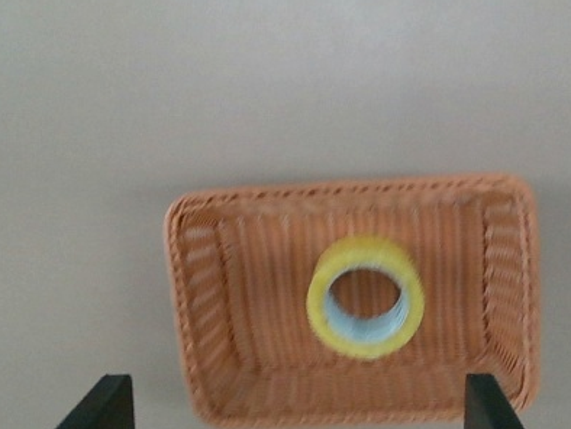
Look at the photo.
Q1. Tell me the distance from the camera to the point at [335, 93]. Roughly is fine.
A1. 55 cm

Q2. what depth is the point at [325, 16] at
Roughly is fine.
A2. 53 cm

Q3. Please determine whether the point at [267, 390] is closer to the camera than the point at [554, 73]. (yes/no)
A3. no

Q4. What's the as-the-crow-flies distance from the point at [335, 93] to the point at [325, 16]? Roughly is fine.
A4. 7 cm

